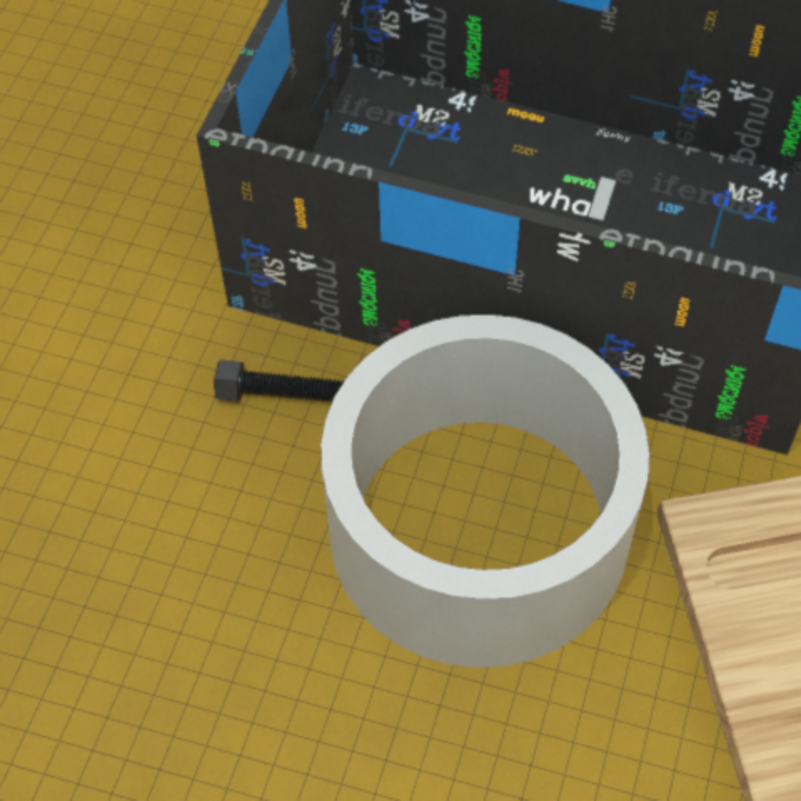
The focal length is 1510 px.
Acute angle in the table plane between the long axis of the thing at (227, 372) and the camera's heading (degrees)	82 deg
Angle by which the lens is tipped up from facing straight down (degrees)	32 deg
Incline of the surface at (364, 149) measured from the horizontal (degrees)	0 deg
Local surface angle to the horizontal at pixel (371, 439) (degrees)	90 deg
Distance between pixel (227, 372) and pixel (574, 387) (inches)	4.4 in
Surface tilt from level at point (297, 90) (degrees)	90 deg
